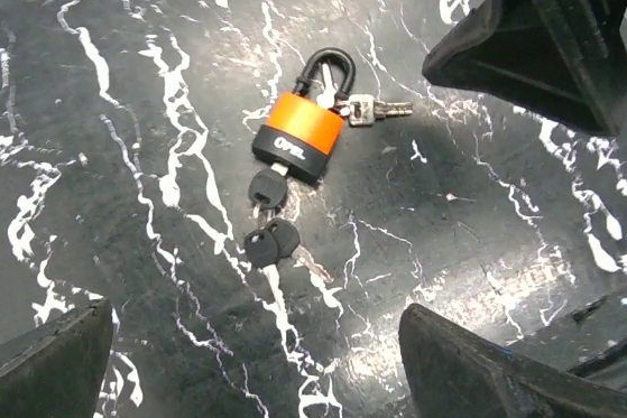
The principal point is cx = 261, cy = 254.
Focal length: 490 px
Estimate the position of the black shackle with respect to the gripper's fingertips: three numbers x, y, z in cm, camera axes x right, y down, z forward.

(4.9, -14.5, 15.7)

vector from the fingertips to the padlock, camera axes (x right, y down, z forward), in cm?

(2.3, -8.5, 13.9)

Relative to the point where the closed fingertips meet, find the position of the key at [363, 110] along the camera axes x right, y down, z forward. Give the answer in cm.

(6.7, -10.9, 15.6)

